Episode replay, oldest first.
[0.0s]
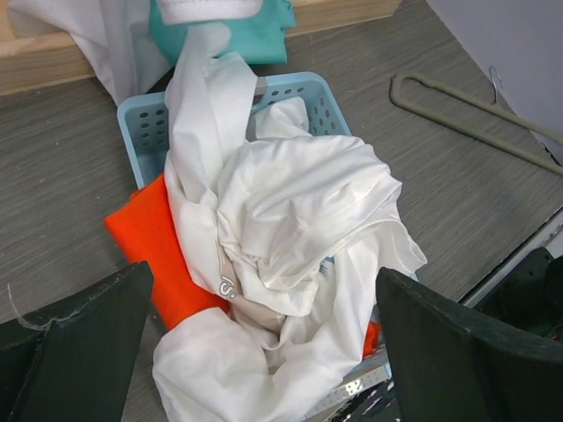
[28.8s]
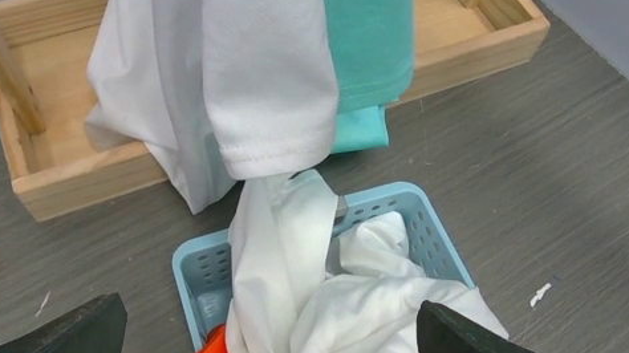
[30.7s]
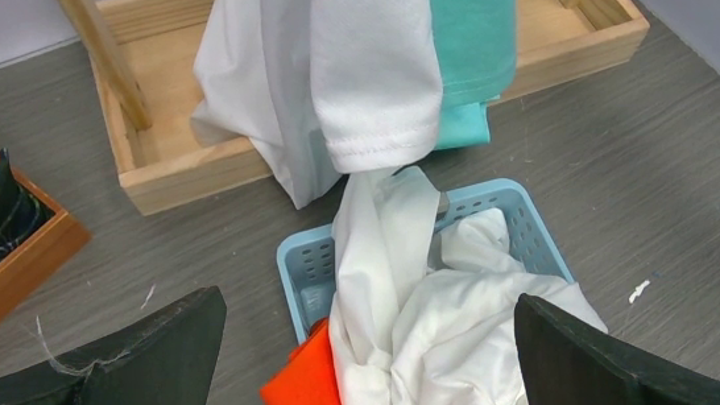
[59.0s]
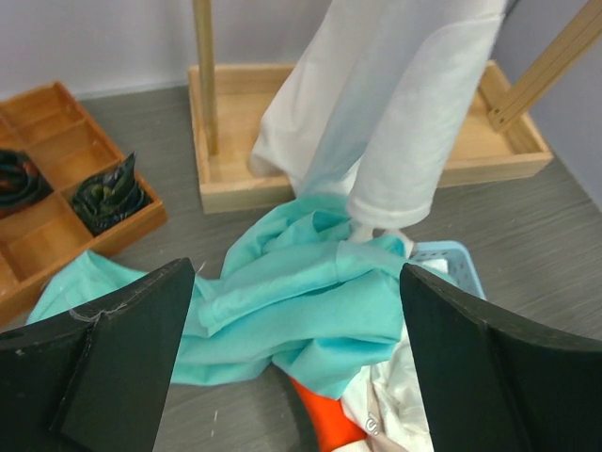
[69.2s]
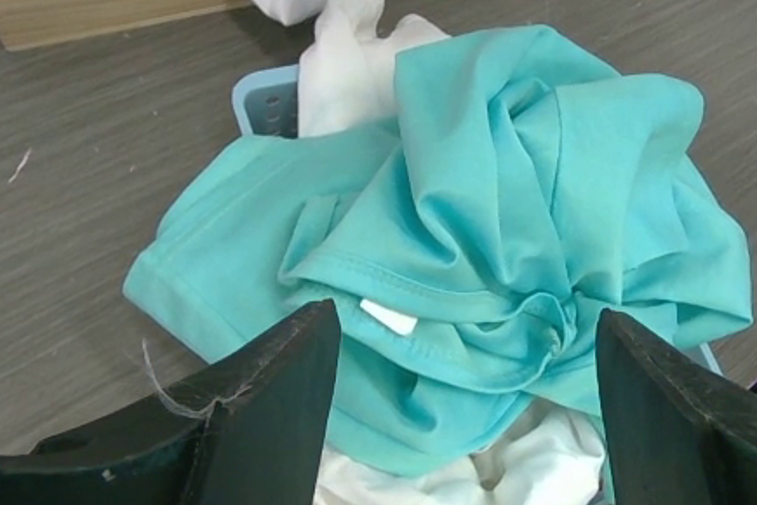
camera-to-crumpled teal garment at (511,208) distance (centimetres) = 28.1
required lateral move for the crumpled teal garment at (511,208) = right
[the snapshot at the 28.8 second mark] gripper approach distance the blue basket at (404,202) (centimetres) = 22.4
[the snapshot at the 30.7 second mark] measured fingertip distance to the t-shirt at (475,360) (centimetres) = 17.6
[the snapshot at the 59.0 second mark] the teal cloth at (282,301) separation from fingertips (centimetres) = 19.3
